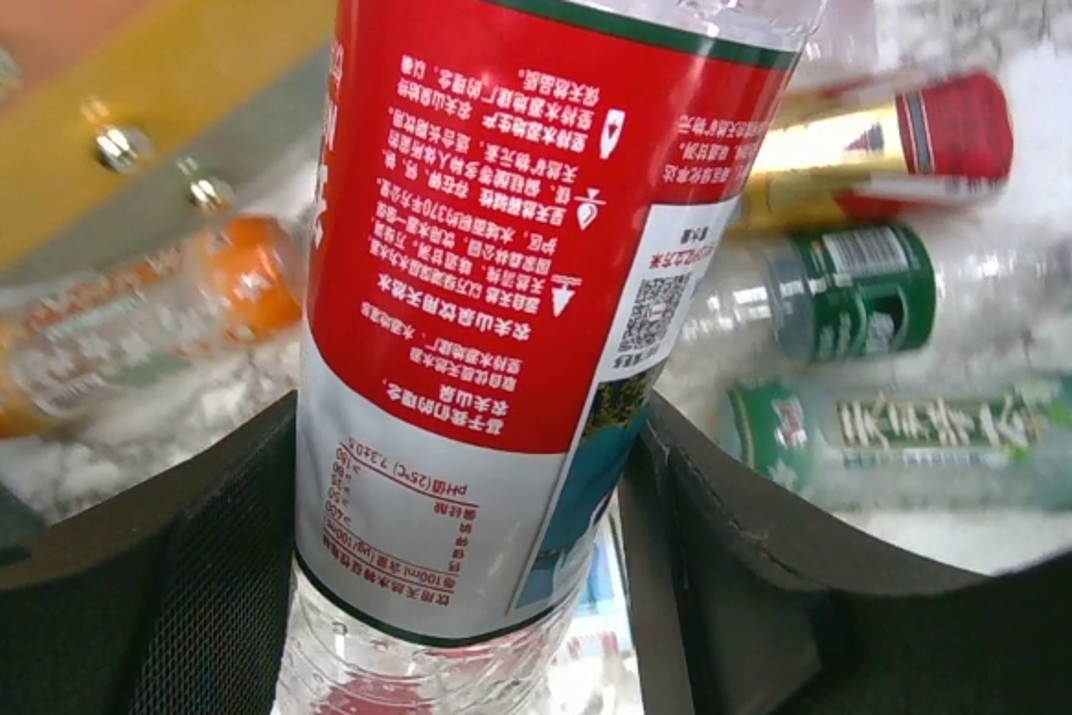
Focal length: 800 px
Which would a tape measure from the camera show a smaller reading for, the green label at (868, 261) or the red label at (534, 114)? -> The red label.
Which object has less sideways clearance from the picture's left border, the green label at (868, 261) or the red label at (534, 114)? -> The red label.
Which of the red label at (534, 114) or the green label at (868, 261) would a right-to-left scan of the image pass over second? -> The red label.
